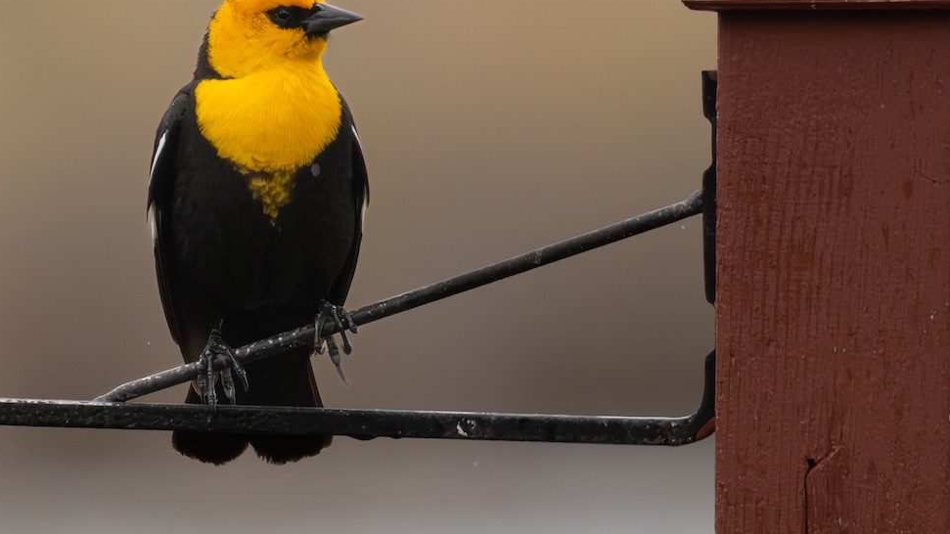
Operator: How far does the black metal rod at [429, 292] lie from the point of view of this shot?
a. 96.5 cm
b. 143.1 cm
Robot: a
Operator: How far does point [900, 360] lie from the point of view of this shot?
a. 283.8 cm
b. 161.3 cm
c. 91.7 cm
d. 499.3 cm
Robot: c
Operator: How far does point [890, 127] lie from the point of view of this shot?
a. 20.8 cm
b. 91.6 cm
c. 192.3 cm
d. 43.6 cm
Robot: b
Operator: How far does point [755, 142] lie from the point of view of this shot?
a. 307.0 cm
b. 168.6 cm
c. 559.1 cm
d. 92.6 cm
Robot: d
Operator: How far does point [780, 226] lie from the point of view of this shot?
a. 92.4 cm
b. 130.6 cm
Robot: a
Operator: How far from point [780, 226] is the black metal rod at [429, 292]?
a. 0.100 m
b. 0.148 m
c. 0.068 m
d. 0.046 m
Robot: b
